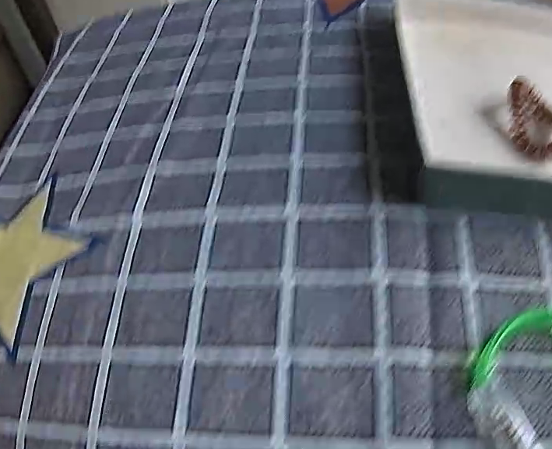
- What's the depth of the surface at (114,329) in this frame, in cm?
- 22.4 centimetres
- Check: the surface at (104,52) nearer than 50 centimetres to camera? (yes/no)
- yes
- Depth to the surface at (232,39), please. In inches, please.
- 14.6 inches
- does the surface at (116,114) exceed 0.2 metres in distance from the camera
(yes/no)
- yes
